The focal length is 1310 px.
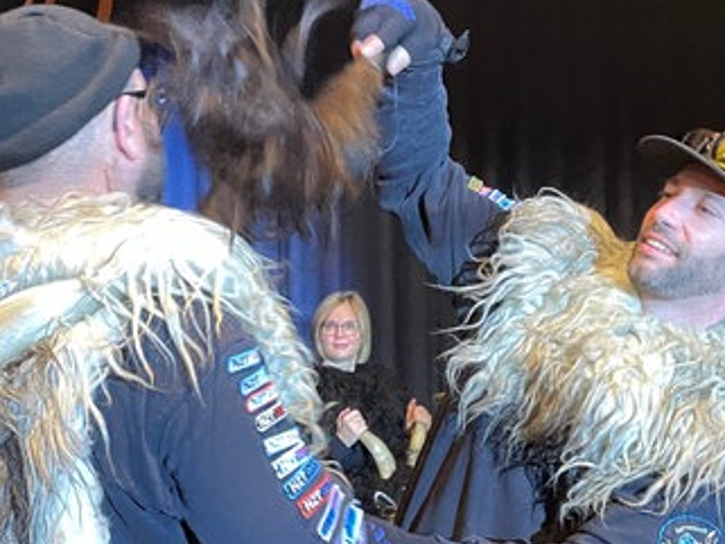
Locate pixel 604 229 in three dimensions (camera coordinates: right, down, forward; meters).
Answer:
(0.37, -0.06, 2.05)

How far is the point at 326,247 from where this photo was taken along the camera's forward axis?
14.3 ft

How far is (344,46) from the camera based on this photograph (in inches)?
88.5

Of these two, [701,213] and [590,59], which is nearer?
[701,213]

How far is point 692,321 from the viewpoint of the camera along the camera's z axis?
1867 mm

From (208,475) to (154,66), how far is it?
1.58 ft

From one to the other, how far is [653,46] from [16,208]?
4.11m

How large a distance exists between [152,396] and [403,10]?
94 cm

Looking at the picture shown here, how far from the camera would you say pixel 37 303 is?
1.12m

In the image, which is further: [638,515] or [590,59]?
[590,59]

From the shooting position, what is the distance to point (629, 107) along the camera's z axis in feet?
16.3

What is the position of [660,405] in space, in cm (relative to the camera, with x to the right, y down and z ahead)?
(38, 17, 173)

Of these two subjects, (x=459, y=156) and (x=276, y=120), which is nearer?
(x=276, y=120)

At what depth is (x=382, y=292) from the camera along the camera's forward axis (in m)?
4.68

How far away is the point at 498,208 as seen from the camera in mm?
2136

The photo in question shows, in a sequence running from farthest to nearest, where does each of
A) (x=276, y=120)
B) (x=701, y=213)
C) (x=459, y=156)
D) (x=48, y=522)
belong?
1. (x=459, y=156)
2. (x=701, y=213)
3. (x=276, y=120)
4. (x=48, y=522)

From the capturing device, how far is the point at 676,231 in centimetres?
185

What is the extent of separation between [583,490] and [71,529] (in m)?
0.85

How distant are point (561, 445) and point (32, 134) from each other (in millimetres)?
919

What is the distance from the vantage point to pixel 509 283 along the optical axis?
6.32 feet

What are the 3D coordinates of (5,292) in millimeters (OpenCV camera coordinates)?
(-315, 18, 1131)

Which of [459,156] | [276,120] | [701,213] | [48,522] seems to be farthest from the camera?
[459,156]

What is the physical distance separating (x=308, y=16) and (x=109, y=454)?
0.77 meters
